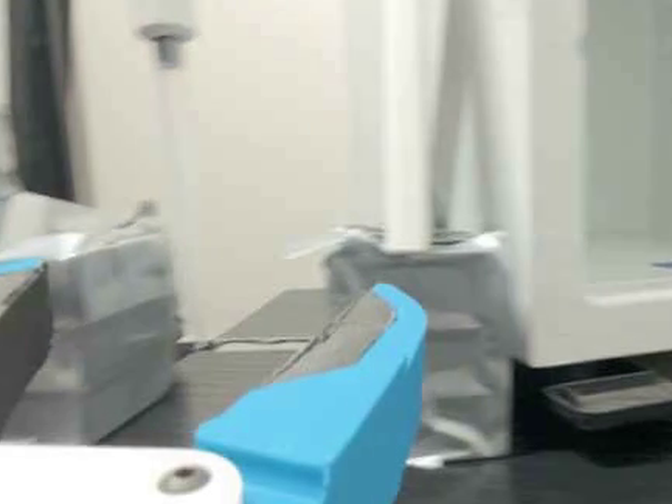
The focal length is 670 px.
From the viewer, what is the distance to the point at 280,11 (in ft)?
3.802

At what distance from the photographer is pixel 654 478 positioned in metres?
0.318

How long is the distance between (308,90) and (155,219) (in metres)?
0.686

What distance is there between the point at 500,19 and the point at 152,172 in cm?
100.7

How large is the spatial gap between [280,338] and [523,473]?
1.101 ft

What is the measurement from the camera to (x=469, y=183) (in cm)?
41.6

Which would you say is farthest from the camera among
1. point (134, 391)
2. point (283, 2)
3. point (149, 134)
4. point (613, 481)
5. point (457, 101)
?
point (149, 134)

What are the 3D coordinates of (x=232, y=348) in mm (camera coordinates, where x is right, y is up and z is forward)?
(-92, -86, 620)

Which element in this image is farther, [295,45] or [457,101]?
[295,45]

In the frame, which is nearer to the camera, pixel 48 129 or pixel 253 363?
pixel 253 363

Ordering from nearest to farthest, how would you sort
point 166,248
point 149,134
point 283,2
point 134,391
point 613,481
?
point 613,481, point 134,391, point 166,248, point 283,2, point 149,134

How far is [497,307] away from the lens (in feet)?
1.126

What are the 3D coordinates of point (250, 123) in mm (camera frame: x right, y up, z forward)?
(-148, 227, 1202)

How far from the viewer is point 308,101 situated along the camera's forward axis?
116.5 centimetres

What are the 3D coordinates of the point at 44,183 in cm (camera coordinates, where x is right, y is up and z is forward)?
(-49.8, 11.9, 122.9)

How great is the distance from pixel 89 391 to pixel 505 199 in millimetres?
262

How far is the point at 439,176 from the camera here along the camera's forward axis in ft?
1.418

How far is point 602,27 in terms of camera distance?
63.5cm

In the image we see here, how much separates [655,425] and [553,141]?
0.561 feet

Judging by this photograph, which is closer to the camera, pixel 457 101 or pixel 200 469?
pixel 200 469

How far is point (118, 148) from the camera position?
4.217 feet

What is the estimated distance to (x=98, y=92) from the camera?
1281 millimetres

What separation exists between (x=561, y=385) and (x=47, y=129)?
1089 mm
